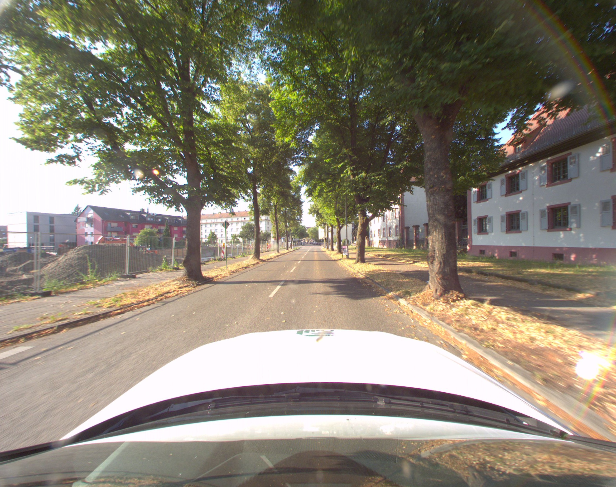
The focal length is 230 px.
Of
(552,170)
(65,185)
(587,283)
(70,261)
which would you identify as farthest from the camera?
(70,261)

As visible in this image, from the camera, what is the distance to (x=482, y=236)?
69.0ft

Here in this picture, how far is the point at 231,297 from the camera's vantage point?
6.96 m

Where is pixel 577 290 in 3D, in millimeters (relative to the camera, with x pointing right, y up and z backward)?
(6441, -1157, -5596)

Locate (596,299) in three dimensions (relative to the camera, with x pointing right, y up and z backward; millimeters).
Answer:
(6286, -1239, -5093)

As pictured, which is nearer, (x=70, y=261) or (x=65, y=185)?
(x=65, y=185)

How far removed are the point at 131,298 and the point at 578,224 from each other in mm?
22066

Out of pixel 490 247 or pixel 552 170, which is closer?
pixel 552 170

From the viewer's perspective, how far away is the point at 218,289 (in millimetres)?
8588

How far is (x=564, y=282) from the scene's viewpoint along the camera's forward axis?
6.23 metres

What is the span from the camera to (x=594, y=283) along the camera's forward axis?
5999mm

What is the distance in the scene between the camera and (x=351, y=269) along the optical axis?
1345 cm

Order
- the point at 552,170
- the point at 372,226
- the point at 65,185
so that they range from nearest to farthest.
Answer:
the point at 65,185 < the point at 552,170 < the point at 372,226

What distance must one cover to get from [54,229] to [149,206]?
10288cm

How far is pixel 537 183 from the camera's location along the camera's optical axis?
15783mm

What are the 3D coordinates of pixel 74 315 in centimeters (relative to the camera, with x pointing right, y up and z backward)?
(-535, -164, -520)

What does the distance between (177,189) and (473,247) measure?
24724 mm

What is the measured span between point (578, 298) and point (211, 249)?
2054cm

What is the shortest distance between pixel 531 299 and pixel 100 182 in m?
16.4

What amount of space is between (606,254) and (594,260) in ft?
1.96

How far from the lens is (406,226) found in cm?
3953

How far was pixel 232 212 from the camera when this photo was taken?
74.0ft
